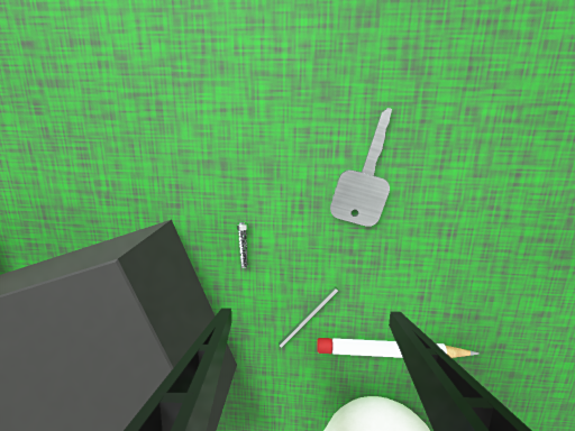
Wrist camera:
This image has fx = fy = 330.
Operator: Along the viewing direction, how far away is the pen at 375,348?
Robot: 19.0 centimeters.
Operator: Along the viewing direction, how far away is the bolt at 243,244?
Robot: 18.1 centimeters.
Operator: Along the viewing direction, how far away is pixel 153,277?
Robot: 15.4 centimeters.
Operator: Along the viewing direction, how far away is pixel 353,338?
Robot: 19.8 centimeters.
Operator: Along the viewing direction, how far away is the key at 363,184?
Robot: 16.8 centimeters.
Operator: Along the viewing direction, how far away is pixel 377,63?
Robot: 15.4 centimeters.
